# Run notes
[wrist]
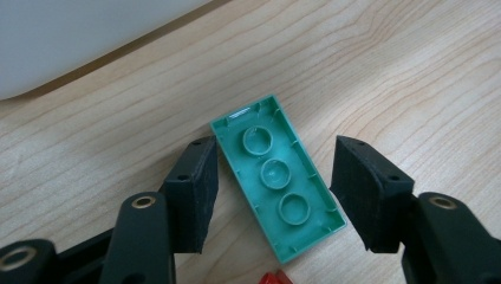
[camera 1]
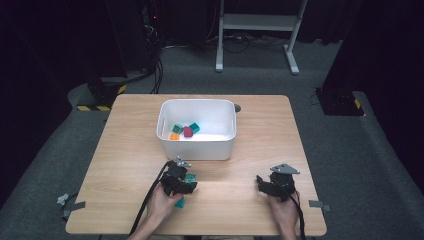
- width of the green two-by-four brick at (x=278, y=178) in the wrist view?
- About 3 cm.
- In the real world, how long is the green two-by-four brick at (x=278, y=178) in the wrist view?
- Approximately 6 cm.
